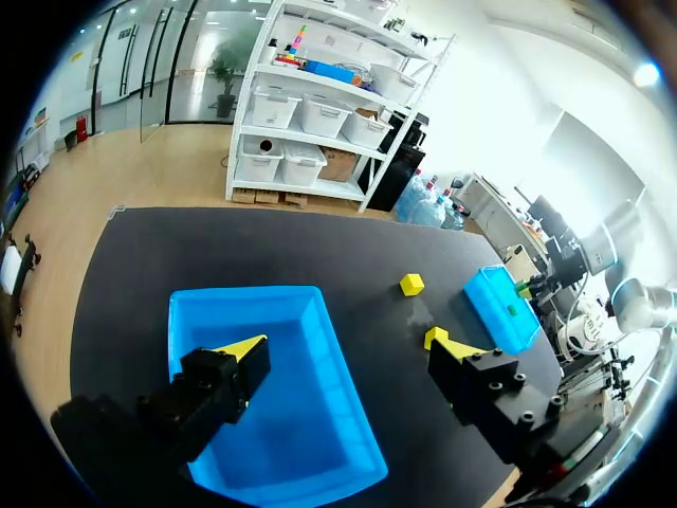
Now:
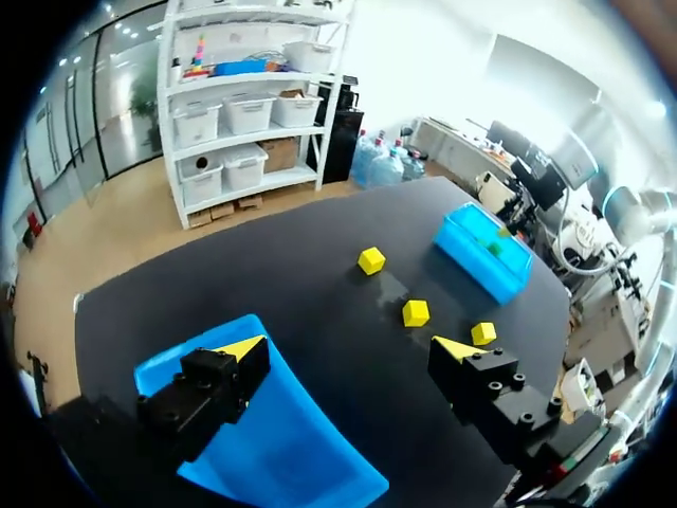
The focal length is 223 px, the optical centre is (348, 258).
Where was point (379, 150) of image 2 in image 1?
[428, 194]
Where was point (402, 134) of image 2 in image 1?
[452, 186]
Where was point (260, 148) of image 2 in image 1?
[322, 153]
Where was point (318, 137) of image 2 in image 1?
[378, 162]
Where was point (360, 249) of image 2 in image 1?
[405, 271]
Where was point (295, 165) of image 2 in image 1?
[347, 181]
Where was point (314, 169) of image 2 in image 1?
[363, 191]
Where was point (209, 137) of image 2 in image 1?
[281, 124]
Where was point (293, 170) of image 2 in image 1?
[344, 185]
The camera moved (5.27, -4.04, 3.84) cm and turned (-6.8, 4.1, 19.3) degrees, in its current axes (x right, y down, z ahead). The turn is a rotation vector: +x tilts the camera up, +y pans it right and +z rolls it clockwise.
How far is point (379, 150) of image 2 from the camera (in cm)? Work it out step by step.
In image 1: (428, 194)
Lens distortion: too large to triangulate
Depth ≈ 171.7 cm
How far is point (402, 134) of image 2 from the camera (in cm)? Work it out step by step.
In image 1: (452, 186)
Lens distortion: too large to triangulate
Depth ≈ 214.0 cm
